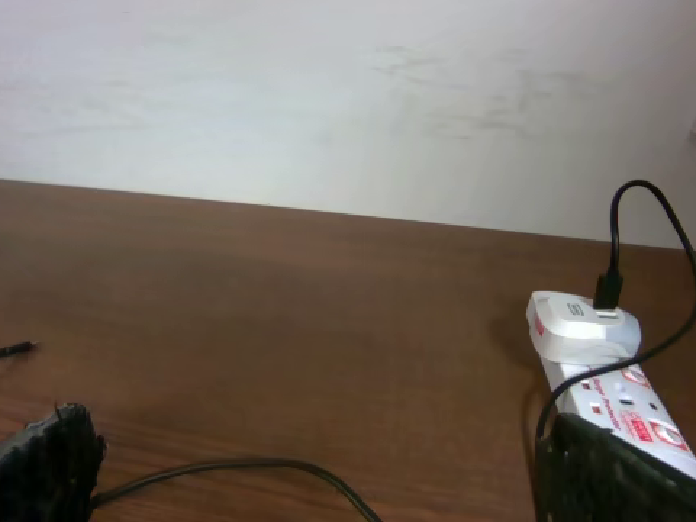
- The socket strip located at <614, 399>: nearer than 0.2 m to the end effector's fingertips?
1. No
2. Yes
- 1.
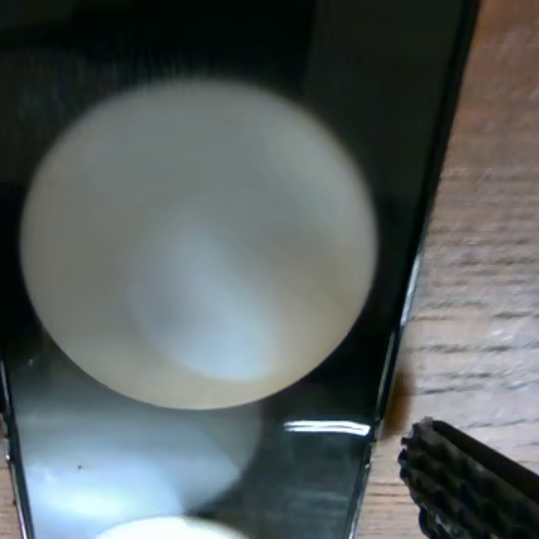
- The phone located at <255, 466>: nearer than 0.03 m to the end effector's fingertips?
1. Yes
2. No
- 1.
